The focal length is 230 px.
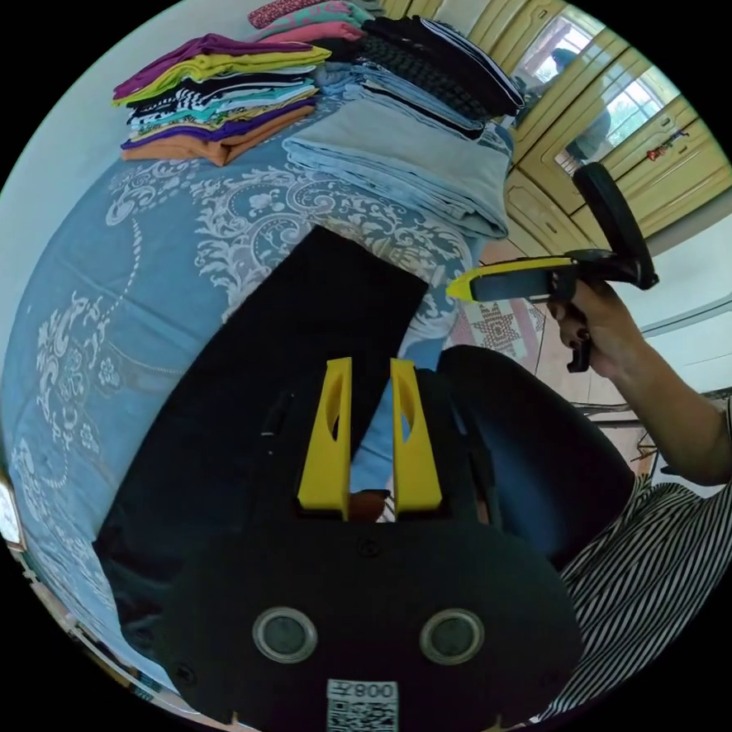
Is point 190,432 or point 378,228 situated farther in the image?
point 378,228

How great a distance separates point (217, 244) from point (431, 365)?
0.635 meters

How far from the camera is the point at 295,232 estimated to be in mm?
529

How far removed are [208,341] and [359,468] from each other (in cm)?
45.3

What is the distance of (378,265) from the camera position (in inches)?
21.32

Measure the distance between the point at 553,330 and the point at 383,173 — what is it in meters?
2.531

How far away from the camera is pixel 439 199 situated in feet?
1.785

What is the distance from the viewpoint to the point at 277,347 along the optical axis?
1.577 ft

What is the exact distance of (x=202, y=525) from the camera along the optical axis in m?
0.377

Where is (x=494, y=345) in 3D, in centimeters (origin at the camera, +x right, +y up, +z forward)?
(111.9, 18.2, 185.0)

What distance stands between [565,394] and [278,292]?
2831mm

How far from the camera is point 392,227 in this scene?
57.9 cm

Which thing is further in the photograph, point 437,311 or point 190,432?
point 437,311

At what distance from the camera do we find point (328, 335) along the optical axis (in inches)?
19.94

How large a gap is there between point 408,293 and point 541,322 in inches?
90.48

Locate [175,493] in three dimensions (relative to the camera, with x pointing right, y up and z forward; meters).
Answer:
(-0.439, -0.289, 0.376)

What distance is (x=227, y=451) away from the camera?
1.388 feet

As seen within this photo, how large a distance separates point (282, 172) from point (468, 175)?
0.628 m

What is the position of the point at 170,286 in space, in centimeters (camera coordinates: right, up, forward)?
(-50.6, 20.9, 45.7)

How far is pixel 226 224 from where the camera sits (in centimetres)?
50.3
